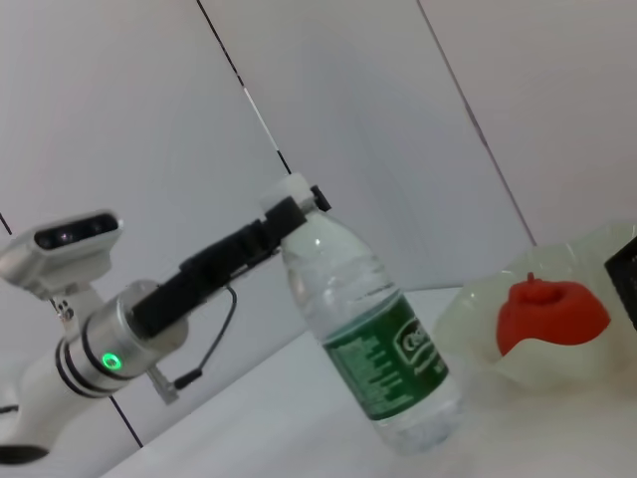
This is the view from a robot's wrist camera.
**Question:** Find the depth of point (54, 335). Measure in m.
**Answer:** 0.821

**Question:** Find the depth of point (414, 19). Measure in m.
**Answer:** 0.638

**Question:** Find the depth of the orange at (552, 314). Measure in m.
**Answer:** 0.466

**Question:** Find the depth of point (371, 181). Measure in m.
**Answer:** 0.834

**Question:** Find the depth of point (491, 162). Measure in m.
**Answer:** 0.654

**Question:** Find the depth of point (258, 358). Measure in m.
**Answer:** 0.943

